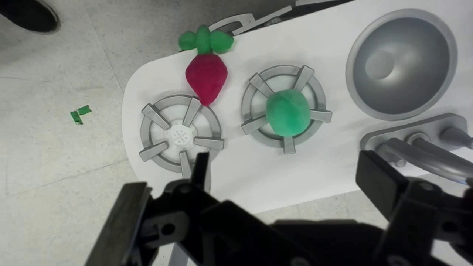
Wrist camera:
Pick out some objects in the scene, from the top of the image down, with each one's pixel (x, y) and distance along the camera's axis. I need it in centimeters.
- black shoe: [36, 16], 77.9 cm
- green tape piece: [203, 33], 39.2 cm
- red plush radish: [206, 74], 38.1 cm
- green plush ball: [288, 111], 34.9 cm
- green tape piece: [75, 115], 89.7 cm

